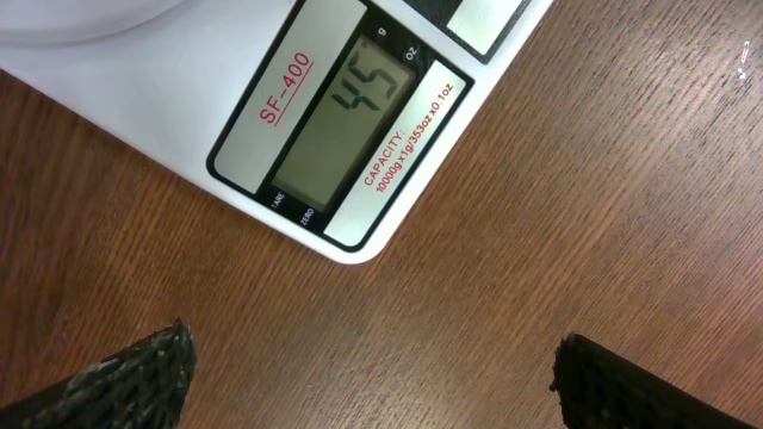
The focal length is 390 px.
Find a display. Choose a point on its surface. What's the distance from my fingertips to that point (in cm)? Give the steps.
Where the fingertips would meet: pixel (378, 352), depth ≈ 9.5 cm
Display: pixel (364, 94), depth ≈ 11.7 cm
Ahead = object depth - fingertip depth = 11.7 - 9.5 = 2.2 cm
Right of the fingertips ≈ -0.5 cm
Down from the fingertips ≈ -7.0 cm
Distance = √(ahead² + right² + down²) = √(2.2² + (-0.5)² + (-7.0)²) = 7.4 cm
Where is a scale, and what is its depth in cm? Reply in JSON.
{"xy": [301, 101], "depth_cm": 11.5}
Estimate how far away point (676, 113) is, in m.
0.140
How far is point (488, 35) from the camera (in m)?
0.117
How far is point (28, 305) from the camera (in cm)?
14.8
